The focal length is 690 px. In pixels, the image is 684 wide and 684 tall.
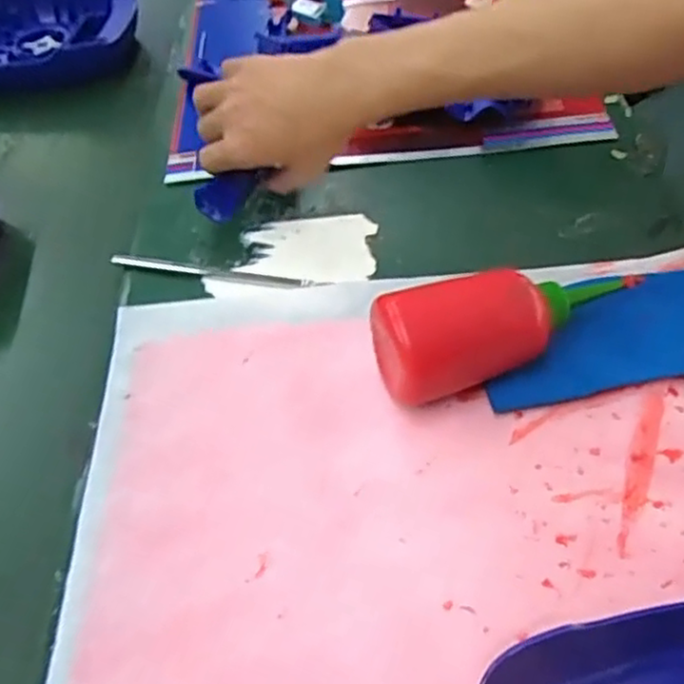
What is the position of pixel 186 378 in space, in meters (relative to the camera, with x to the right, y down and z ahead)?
(-0.099, 0.024, 0.444)

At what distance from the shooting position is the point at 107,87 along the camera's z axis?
0.72m

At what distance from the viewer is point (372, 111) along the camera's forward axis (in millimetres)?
442

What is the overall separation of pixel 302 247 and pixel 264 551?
0.786ft

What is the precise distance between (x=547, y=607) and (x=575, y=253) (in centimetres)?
26.3

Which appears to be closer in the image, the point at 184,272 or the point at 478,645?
the point at 478,645

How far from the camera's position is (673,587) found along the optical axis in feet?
1.08

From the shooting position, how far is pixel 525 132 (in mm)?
578

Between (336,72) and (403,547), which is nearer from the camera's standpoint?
(403,547)

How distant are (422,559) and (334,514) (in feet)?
0.18

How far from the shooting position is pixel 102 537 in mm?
374

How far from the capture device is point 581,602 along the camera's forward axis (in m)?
0.33

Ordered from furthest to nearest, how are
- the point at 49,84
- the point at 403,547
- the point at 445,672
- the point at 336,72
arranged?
1. the point at 49,84
2. the point at 336,72
3. the point at 403,547
4. the point at 445,672

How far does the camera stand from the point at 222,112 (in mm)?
486

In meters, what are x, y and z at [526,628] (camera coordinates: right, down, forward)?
(0.089, 0.138, 0.323)

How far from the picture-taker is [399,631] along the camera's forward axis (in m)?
0.33

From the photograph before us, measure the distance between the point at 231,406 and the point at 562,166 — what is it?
33.3 centimetres

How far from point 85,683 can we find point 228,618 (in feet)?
0.23

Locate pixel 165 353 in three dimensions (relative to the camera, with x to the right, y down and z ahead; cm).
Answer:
(-11.6, 0.8, 46.0)

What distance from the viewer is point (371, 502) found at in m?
0.38

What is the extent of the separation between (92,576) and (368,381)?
0.19 m

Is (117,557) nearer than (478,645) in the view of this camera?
No

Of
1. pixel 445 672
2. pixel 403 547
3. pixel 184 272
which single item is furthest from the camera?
pixel 184 272
